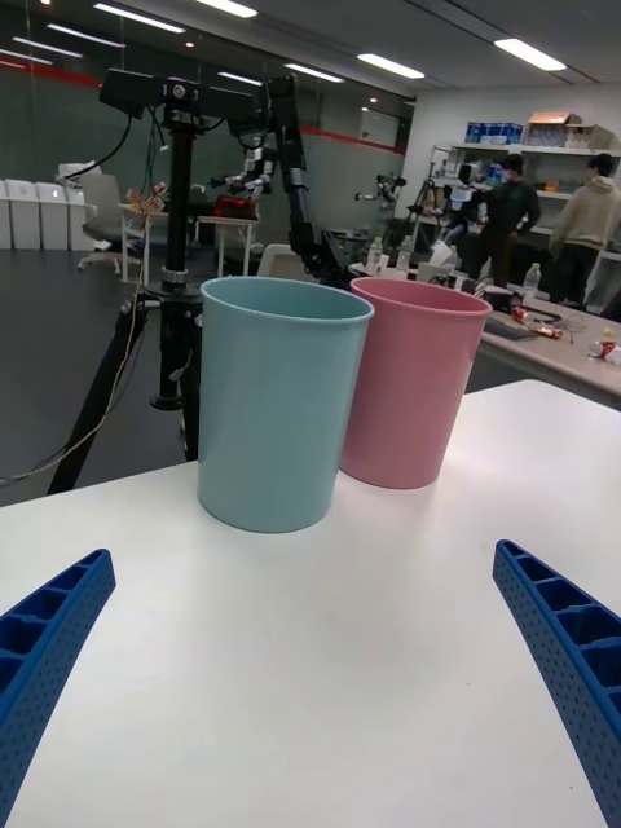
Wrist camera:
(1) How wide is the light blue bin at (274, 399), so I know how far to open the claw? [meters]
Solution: about 0.143 meters
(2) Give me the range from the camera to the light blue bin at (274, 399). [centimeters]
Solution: about 43.7 centimeters
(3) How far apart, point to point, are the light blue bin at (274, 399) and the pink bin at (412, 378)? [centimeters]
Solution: about 18.3 centimeters
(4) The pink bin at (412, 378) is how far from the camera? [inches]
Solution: about 21.7 inches
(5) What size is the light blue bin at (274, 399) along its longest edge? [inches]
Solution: about 10.5 inches
